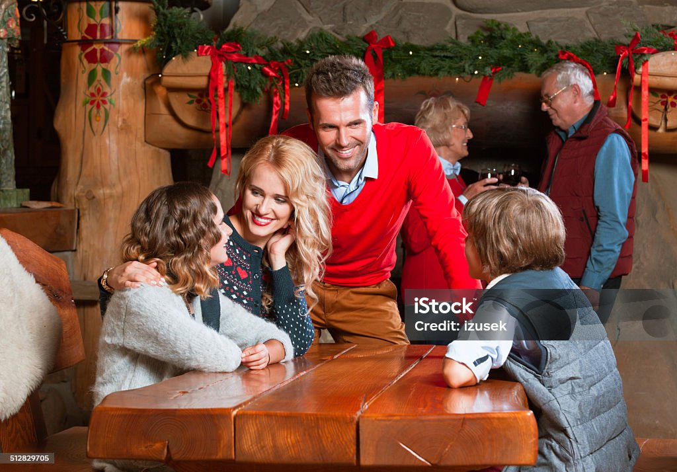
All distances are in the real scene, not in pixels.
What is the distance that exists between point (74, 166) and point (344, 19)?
1565 mm

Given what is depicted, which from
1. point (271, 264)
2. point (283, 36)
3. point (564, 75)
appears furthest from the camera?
point (283, 36)

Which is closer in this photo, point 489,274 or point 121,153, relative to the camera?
point 489,274

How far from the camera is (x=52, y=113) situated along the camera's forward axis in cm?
581

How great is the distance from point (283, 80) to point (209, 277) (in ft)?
6.72

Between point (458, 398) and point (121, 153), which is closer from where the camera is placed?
point (458, 398)

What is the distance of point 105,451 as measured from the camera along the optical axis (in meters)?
1.28

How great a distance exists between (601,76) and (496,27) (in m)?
0.55

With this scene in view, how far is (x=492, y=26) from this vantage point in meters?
3.77

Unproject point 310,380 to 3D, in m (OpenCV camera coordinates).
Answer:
(-0.06, 0.29, 1.56)

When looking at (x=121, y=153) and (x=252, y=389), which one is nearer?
(x=252, y=389)

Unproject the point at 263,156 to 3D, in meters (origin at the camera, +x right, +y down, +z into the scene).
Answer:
(-0.21, -0.23, 2.21)

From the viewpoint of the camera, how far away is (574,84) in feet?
11.1

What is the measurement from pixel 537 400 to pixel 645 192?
278 cm

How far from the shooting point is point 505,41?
366cm

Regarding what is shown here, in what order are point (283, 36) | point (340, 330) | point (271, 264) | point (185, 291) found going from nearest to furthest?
point (185, 291) < point (271, 264) < point (340, 330) < point (283, 36)

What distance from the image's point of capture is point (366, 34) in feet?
12.1

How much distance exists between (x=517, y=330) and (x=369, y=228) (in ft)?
3.62

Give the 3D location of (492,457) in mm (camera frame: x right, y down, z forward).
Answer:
(239, 344, 1202)

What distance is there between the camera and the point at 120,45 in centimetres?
371

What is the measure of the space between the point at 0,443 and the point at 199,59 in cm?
227

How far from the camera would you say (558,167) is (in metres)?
3.42

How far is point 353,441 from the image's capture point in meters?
1.22
